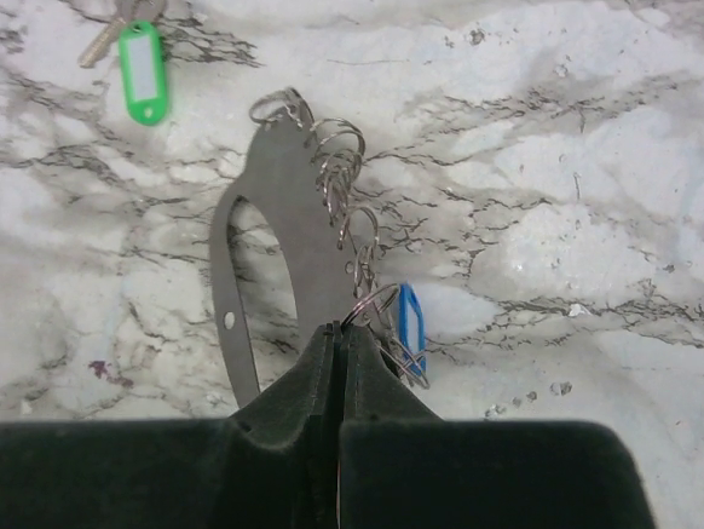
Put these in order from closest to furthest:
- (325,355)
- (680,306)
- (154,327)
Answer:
1. (325,355)
2. (680,306)
3. (154,327)

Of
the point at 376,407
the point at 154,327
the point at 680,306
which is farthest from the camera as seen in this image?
the point at 154,327

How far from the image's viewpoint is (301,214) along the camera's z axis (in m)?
0.222

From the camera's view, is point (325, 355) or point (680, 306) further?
point (680, 306)

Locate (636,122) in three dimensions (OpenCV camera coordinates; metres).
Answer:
(0.129, -0.064, 0.210)

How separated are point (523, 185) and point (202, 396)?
0.604ft

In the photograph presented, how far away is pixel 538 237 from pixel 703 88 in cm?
9.8

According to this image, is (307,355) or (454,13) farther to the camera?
(454,13)

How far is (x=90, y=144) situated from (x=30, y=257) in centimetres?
6.5

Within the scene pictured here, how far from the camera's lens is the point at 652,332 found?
210mm

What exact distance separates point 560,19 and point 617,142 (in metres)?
0.061

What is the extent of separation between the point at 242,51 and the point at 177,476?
235 millimetres

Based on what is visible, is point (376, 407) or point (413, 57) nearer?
point (376, 407)

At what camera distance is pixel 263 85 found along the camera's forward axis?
9.04 inches

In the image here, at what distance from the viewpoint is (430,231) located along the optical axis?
0.221 m

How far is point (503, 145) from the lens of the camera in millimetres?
217

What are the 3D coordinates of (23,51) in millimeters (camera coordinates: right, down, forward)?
(-165, -107, 244)

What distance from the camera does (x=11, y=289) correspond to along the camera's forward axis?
0.806ft

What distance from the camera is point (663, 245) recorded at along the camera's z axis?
0.209 m

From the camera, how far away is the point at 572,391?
0.702 feet

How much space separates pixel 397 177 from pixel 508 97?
62 millimetres

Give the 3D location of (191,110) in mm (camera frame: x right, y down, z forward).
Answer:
(-78, -75, 234)

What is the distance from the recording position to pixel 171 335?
0.774ft
